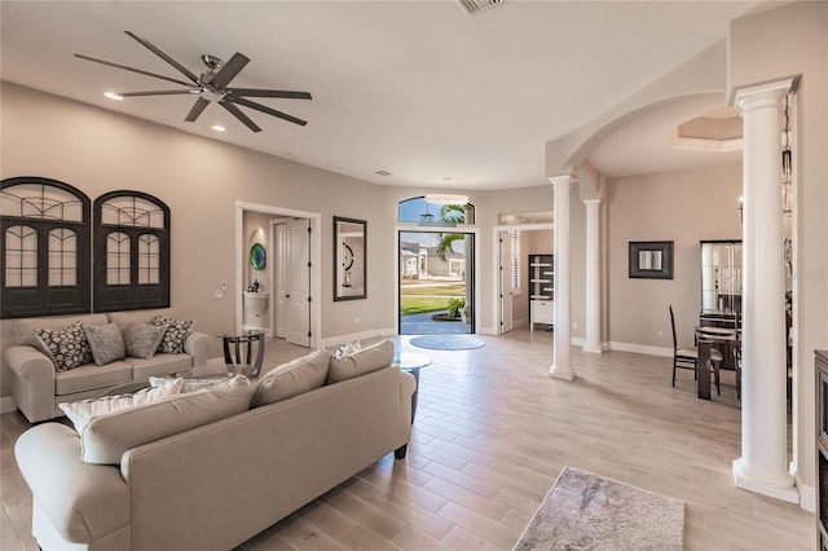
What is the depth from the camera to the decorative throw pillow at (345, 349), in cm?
297.9
